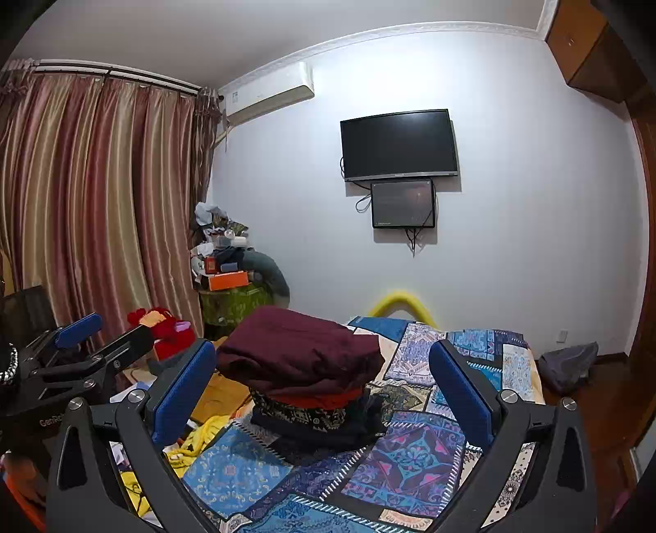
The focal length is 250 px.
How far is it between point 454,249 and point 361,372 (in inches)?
50.88

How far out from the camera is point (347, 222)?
167.1 centimetres

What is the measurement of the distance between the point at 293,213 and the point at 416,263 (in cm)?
93.3

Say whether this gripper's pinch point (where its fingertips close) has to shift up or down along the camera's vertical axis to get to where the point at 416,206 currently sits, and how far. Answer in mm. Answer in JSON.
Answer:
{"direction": "up", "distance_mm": 420}

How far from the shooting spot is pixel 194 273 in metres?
1.75

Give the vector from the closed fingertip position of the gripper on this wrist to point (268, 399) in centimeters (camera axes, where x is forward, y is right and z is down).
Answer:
(32.0, -10.3, 21.7)

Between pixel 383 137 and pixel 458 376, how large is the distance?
1601mm

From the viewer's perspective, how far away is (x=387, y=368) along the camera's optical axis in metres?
0.75

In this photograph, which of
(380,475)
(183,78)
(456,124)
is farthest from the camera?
(183,78)

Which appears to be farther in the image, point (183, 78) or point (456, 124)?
point (183, 78)

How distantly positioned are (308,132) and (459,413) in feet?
6.25

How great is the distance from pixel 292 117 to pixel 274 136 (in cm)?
21.0

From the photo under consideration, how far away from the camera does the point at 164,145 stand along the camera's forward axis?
1.49m

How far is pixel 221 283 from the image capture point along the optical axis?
1.58m

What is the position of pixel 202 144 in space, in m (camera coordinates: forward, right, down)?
(1.828, -1.022, -1.099)

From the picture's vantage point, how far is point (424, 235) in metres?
1.47

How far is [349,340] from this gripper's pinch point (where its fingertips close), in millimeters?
357

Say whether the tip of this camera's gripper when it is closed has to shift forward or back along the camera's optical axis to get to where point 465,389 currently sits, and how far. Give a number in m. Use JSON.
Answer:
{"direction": "back", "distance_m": 0.043}

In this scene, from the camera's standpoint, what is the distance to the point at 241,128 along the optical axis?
1883mm

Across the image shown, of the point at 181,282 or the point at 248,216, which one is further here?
the point at 248,216

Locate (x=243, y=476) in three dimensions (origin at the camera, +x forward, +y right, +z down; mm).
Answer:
(368, -155, 413)

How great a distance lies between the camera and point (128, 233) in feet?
4.25

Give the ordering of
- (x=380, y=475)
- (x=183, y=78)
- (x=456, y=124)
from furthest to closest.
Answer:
(x=183, y=78) > (x=456, y=124) > (x=380, y=475)

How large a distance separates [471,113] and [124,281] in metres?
2.45

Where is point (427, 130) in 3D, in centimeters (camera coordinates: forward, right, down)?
(126.3, 64.8, -85.7)

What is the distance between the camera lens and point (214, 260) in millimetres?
1698

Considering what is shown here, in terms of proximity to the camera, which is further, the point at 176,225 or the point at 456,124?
the point at 176,225
